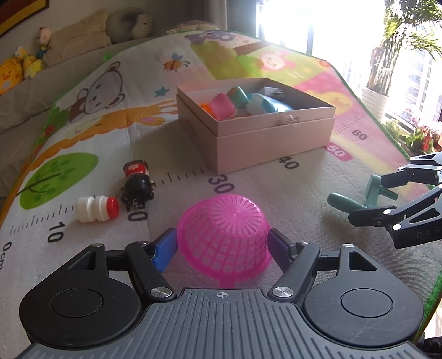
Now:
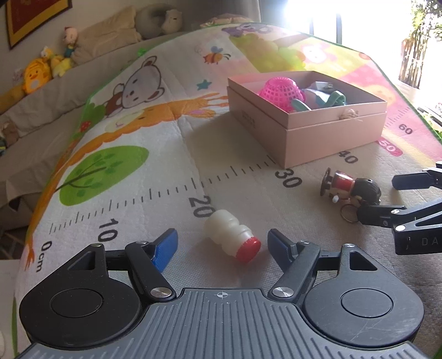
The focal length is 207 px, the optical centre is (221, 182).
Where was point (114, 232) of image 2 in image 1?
[60, 234]
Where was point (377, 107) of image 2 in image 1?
[324, 112]
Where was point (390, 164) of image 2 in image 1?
[336, 169]
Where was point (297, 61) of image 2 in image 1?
[254, 68]
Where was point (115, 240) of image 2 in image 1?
[61, 241]
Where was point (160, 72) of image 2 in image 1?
[121, 78]
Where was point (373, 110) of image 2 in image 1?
[318, 116]
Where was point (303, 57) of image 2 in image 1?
[261, 64]
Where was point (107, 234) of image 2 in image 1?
[55, 235]
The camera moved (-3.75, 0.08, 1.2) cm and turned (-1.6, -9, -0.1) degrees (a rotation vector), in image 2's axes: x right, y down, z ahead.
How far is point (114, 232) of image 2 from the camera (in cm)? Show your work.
Match in image 1: (60, 234)
Lens distortion: too large to triangulate
Depth ≈ 18.6 cm
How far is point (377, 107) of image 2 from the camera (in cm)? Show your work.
Match in image 1: (324, 112)
Lens distortion: too large to triangulate
Depth ≈ 21.7 cm
